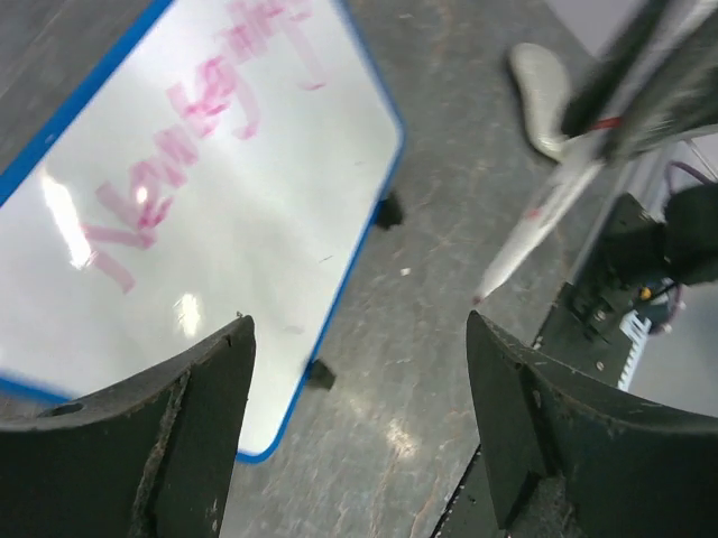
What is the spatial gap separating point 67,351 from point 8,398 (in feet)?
0.413

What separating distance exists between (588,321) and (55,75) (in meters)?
0.526

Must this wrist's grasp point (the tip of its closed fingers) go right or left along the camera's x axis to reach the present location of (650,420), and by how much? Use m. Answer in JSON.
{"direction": "right", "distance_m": 0.046}

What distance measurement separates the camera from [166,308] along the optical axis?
0.219m

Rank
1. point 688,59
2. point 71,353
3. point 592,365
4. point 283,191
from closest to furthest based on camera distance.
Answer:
point 688,59
point 71,353
point 283,191
point 592,365

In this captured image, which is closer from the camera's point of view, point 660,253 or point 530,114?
point 660,253

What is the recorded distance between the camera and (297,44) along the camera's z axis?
10.99 inches

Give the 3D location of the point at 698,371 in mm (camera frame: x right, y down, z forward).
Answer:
(416, 127, 545)

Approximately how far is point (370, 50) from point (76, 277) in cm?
36.7

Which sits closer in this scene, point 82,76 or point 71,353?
point 71,353

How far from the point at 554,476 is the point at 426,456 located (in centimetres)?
31.0

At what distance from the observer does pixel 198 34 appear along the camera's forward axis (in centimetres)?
22.2

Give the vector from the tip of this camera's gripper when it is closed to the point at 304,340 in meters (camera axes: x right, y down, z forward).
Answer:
(-0.041, 0.030, 0.162)

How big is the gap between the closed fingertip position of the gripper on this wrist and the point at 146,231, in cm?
12.2

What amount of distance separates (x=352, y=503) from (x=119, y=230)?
257 mm

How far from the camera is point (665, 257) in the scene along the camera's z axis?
43.2 centimetres

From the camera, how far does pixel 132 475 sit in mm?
70

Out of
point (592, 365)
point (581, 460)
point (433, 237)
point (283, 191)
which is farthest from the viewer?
point (592, 365)

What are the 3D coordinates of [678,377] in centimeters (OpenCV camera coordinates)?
(37.7, 13.0, 52.6)

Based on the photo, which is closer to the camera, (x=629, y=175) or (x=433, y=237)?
(x=433, y=237)

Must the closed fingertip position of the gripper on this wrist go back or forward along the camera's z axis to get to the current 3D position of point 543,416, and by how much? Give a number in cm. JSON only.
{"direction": "back", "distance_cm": 6.3}

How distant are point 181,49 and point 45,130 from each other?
3.05 inches

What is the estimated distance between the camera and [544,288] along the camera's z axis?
1.535ft

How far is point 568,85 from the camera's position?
570mm

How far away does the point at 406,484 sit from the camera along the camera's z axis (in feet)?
1.154

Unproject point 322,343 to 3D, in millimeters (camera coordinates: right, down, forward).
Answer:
(-35, 59, 351)

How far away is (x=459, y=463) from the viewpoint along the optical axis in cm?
37.7
